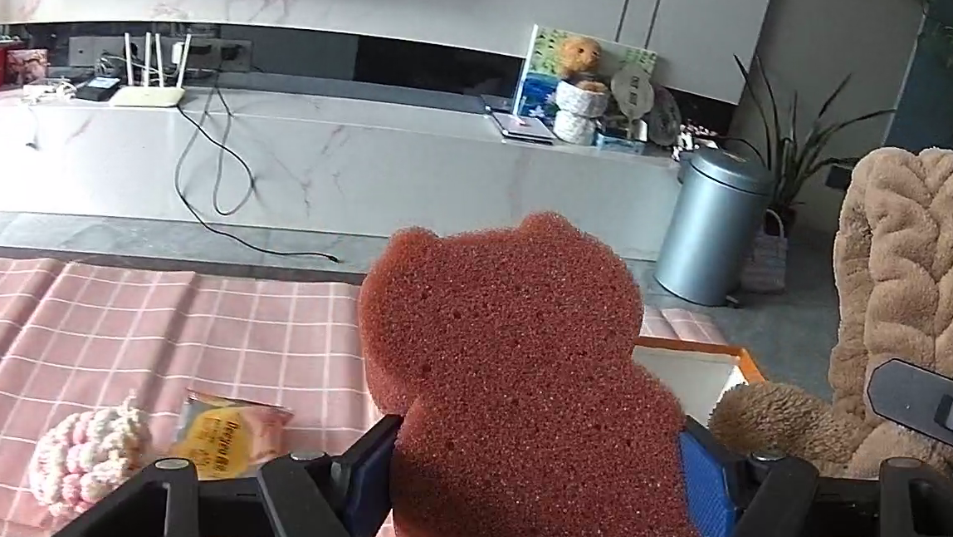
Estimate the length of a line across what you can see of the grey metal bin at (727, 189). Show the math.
Actual span ≈ 23.0 cm
Edge pixels: (673, 216), (754, 238)
Apparent span = sqrt((754 - 673)^2 + (238 - 216)^2) = 84 px
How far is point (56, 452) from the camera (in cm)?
29.1
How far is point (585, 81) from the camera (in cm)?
164.9
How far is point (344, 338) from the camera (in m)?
0.537
